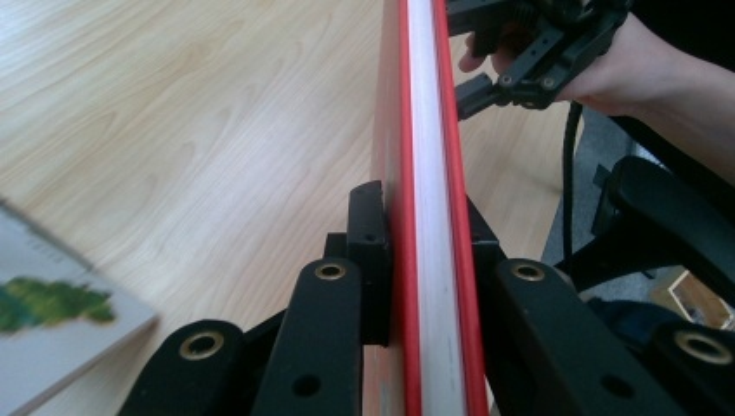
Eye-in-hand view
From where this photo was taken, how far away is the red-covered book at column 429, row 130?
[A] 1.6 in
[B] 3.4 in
[B]
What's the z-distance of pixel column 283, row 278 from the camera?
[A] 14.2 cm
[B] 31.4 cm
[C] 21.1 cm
[B]
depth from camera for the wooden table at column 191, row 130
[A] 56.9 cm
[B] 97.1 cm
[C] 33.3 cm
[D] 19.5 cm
[C]
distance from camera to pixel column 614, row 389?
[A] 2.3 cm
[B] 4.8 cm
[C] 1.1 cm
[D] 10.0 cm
[B]
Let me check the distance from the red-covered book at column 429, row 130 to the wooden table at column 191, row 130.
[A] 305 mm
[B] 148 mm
[A]
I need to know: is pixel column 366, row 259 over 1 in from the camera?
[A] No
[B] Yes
[B]
